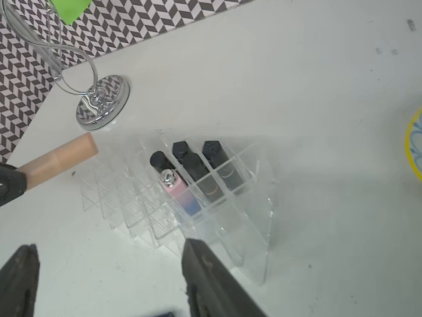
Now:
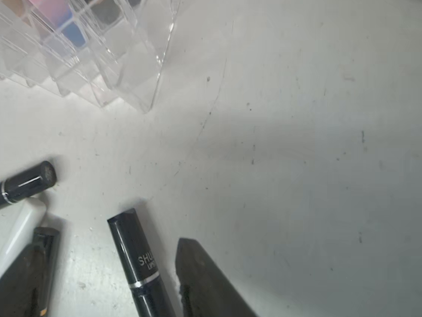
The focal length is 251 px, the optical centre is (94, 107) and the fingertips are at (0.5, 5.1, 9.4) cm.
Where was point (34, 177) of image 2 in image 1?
out of view
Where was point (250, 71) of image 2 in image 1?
[347, 265]
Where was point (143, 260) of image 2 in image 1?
out of view
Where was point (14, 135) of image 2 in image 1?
[141, 283]
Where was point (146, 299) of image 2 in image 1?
out of view
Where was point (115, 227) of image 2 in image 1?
out of view
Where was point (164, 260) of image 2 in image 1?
out of view
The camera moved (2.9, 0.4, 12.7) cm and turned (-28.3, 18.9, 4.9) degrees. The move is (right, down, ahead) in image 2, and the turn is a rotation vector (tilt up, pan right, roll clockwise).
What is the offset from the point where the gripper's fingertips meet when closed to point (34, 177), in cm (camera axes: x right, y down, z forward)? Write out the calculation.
Same point in image 1: out of view, so can't triangulate
Depth by eye ≈ 19.5 cm
Right of the camera ≈ -4.7 cm
Down from the camera ≈ 5.1 cm
Offset = (right, down, depth) − fingertips = (-4.7, 5.1, 19.5) − (0.5, 5.1, 9.4) = (-5.2, 0.0, 10.1) cm
Between the fingers? no
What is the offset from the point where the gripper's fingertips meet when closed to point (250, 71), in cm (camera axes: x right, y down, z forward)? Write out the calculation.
Same point in image 1: (347, 265)
Lens distortion: small, but non-square pixels can throw off triangulation
Depth by eye ≈ 16.7 cm
Right of the camera = (x − centre x) × depth ÷ focal length = (250 − 94) × 16.7 ÷ 251 = 10.4 cm
Down from the camera = (y − centre y) × depth ÷ focal length = (71 − 107) × 16.7 ÷ 251 = -2.4 cm
Offset = (right, down, depth) − fingertips = (10.4, -2.4, 16.7) − (0.5, 5.1, 9.4) = (9.9, -7.5, 7.3) cm
Between the fingers? no
